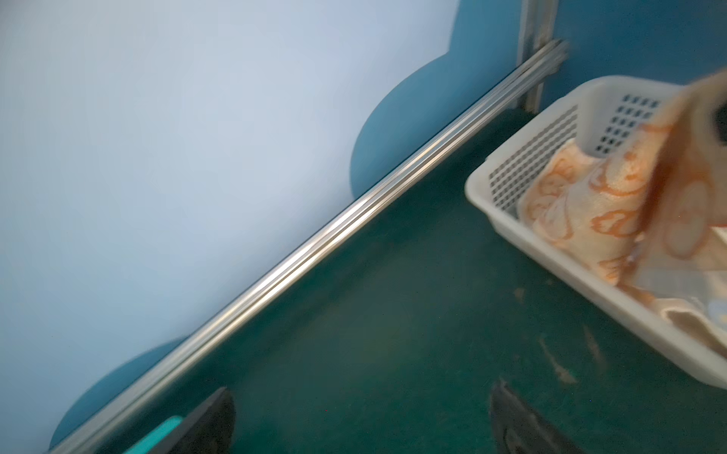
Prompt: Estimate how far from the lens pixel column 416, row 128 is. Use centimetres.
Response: 45.1

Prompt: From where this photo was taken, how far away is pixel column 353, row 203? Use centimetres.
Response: 46.7

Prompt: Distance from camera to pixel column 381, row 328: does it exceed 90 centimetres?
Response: No

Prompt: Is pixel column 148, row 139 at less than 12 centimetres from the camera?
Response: No

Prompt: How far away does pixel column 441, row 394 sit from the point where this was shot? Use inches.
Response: 13.2

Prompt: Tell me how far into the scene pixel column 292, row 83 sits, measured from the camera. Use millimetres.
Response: 316

